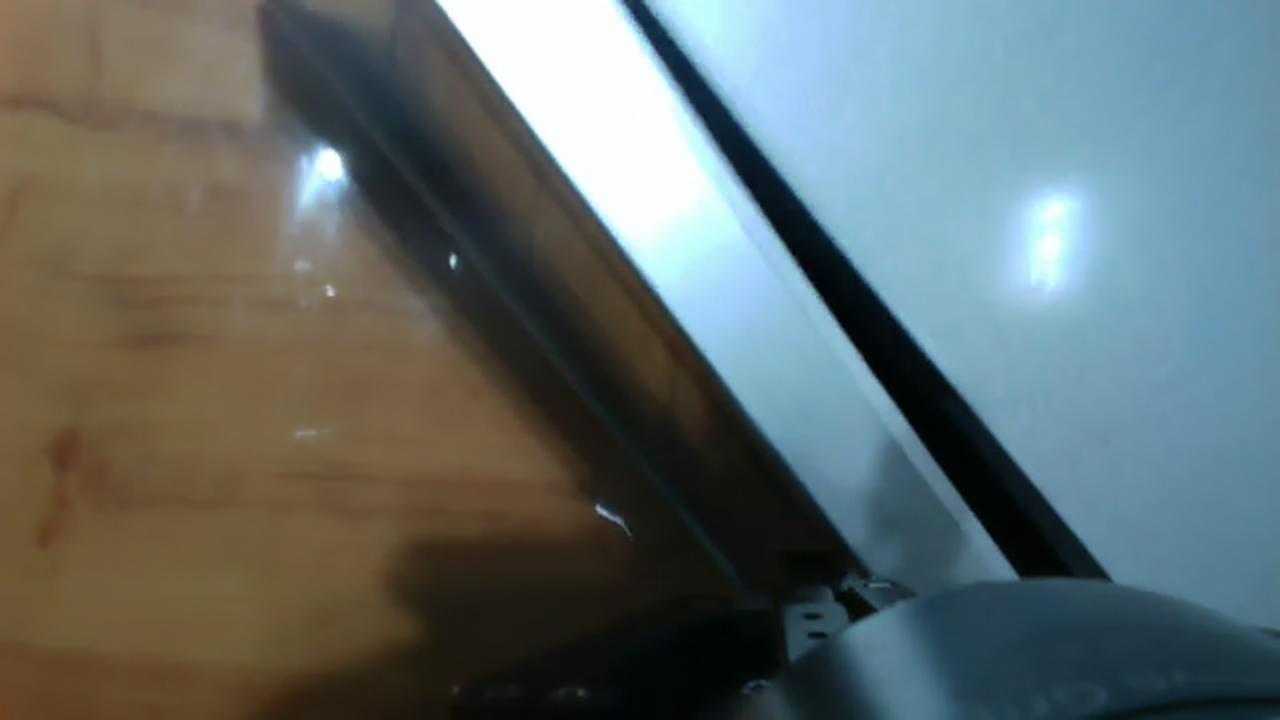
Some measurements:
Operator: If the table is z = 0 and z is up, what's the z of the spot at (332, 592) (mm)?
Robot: 0 mm
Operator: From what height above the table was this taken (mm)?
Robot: 445 mm
